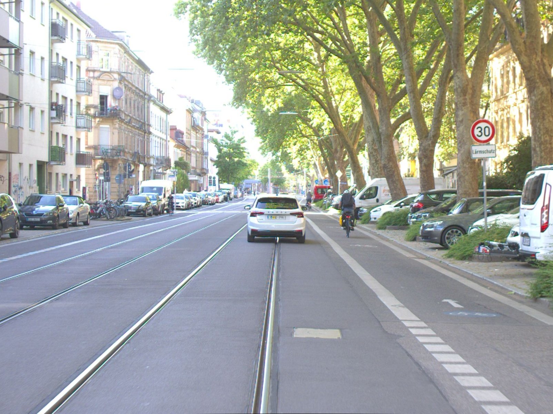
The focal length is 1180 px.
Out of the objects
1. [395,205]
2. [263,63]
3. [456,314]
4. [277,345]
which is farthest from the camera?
[263,63]

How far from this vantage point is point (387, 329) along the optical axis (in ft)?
43.3

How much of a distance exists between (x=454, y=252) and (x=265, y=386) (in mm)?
19910

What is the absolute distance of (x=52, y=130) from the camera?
74.7m

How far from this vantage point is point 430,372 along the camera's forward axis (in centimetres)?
1017

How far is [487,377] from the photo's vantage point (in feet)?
32.5

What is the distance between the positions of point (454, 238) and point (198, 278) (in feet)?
45.4

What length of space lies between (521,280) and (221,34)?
49.7 metres

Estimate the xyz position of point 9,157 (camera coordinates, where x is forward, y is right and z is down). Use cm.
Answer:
(6646, -1497, -277)

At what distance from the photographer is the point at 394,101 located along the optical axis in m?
59.3

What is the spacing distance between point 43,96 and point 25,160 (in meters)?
6.60

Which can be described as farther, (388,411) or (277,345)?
(277,345)

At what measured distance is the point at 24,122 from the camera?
6684 centimetres

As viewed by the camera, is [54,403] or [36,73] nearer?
[54,403]

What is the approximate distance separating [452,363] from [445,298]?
682 centimetres

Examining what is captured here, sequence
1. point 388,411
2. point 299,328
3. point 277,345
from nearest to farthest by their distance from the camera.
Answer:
point 388,411 < point 277,345 < point 299,328

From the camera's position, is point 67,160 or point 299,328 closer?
point 299,328

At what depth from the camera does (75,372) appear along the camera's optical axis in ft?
32.5

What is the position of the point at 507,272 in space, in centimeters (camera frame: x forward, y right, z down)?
(2268, 442, 125)

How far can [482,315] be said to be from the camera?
15192 mm

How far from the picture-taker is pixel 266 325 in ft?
43.4

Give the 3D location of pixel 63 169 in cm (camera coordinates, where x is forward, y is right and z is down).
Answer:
(7942, -1426, -253)

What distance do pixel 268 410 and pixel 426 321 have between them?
586cm
